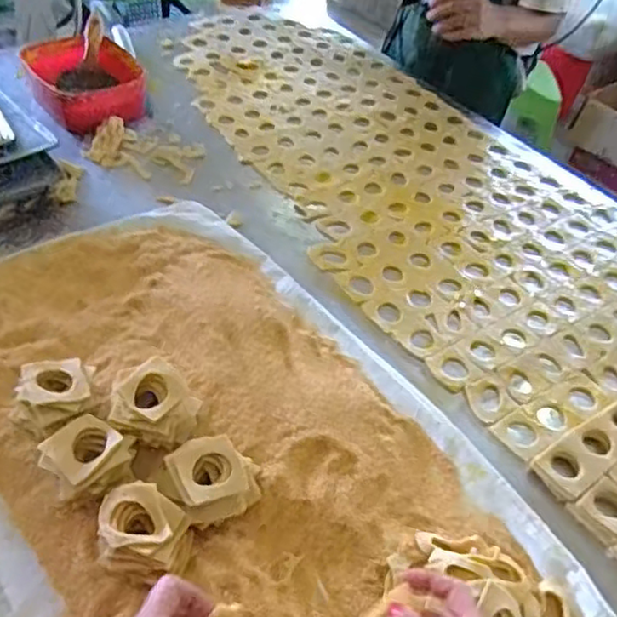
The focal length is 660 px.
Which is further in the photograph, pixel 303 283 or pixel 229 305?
pixel 303 283

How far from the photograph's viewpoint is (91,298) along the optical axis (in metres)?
0.812

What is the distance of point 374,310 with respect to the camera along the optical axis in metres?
0.873

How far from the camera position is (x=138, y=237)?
36.10 inches

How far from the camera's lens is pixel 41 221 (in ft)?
3.061

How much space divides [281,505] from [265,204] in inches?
21.13

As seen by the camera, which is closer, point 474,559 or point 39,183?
point 474,559

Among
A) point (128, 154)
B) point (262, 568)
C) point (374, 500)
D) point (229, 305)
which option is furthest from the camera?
point (128, 154)

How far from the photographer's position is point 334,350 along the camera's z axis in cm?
80.1

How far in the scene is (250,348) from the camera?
29.50 inches

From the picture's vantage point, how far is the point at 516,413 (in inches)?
30.09

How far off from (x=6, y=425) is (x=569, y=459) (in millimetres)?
588

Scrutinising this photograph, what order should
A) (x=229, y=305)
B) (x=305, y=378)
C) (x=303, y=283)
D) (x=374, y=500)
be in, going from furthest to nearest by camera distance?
(x=303, y=283) → (x=229, y=305) → (x=305, y=378) → (x=374, y=500)

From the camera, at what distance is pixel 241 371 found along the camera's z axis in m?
0.721

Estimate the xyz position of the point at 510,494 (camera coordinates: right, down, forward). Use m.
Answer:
(0.205, 0.190, 0.664)

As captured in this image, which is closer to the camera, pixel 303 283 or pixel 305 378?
pixel 305 378

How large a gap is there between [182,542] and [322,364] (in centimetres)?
28.5

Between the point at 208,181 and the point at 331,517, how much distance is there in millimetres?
625

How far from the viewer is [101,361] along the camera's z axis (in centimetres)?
72.2

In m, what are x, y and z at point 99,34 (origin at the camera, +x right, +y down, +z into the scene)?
(-0.382, -0.494, 1.233)

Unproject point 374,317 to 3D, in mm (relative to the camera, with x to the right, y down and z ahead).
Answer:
(85, 13, 863)

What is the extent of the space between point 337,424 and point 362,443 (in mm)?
33

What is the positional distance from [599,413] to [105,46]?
3.340ft
